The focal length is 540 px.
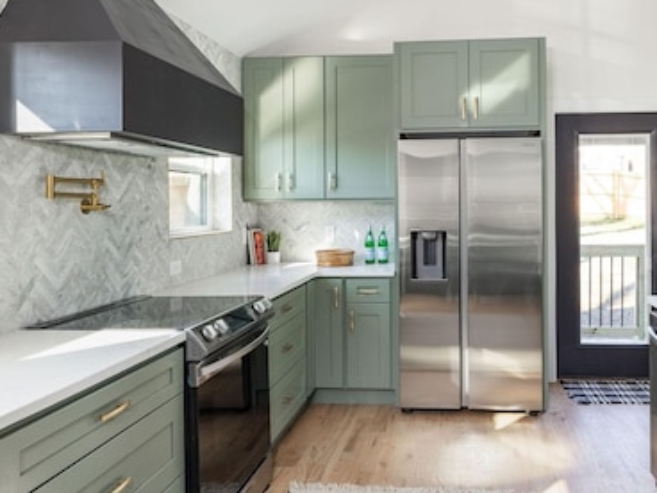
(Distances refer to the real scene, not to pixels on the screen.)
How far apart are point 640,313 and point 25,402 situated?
383cm

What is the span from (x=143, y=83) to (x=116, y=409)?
1.09 meters

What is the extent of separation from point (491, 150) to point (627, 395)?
196cm

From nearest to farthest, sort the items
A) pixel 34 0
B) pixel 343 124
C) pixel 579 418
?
pixel 34 0 → pixel 579 418 → pixel 343 124

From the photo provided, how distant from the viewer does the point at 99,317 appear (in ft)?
7.76

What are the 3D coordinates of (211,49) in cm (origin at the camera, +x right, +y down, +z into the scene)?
(-71, -124, 349)

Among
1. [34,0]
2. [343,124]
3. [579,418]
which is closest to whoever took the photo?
[34,0]

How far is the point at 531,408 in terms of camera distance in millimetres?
3292

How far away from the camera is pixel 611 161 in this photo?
3670mm

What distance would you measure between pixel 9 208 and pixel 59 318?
1.57 ft

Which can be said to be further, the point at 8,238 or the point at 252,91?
the point at 252,91

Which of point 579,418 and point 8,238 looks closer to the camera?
point 8,238

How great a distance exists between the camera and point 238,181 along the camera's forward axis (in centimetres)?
394

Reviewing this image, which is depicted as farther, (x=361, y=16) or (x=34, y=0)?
(x=361, y=16)

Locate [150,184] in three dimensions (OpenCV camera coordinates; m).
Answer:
(-0.90, -0.33, 3.02)

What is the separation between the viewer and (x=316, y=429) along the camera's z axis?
3.31 metres

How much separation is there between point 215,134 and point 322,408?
6.36 feet

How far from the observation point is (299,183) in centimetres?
388

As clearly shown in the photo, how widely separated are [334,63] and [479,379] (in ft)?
7.69

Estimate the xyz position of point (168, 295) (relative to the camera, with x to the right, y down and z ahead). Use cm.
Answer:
(-77, 24, 289)

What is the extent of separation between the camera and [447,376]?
3.41 meters

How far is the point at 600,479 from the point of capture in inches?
98.3

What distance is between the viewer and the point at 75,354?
1.77 metres
